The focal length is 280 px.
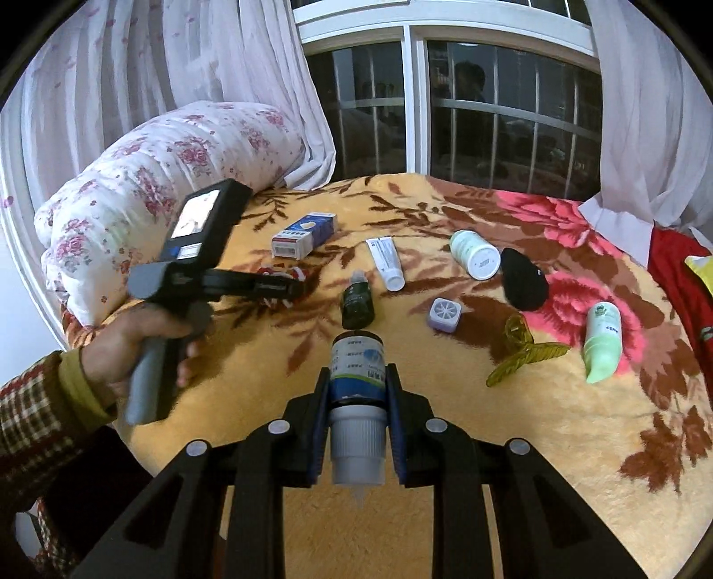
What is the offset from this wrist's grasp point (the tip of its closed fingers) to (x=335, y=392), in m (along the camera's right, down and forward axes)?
(-0.011, -0.003, -0.023)

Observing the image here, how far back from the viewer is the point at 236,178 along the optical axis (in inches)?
18.42

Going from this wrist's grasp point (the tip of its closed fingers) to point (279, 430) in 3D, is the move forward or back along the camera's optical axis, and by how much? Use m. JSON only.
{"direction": "back", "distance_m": 0.053}

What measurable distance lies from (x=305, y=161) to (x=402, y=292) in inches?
21.43

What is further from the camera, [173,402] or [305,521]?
[173,402]

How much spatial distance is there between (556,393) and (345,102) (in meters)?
0.830

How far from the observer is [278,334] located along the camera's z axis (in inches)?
10.72

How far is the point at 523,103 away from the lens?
1.434 feet

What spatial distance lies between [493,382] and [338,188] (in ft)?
1.846

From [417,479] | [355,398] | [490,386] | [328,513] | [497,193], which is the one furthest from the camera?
[497,193]

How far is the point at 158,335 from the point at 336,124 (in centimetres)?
77.7

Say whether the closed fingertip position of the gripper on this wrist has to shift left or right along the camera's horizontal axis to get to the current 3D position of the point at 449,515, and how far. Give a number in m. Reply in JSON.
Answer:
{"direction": "right", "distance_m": 0.019}

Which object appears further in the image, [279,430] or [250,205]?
[250,205]

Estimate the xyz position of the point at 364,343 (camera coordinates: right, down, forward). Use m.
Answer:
(0.002, 0.015, 0.119)

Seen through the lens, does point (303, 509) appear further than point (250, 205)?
No

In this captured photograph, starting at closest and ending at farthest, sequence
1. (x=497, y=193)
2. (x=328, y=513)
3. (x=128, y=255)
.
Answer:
(x=328, y=513), (x=128, y=255), (x=497, y=193)

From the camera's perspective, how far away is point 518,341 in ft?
0.757

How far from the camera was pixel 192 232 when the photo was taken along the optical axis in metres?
0.181

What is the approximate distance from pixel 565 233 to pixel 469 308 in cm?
31.5

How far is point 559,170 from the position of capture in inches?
19.74

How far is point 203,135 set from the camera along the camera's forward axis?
38.8cm

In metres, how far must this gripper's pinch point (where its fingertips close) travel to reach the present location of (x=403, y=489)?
0.074

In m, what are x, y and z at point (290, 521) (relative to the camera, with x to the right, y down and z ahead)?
(-0.040, 0.124, 0.120)

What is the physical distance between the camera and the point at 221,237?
18.8 centimetres

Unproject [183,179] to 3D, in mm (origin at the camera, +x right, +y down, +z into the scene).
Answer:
(-300, -221, 358)

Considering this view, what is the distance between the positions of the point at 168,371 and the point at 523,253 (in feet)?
1.562

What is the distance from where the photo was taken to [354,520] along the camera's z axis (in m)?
0.120
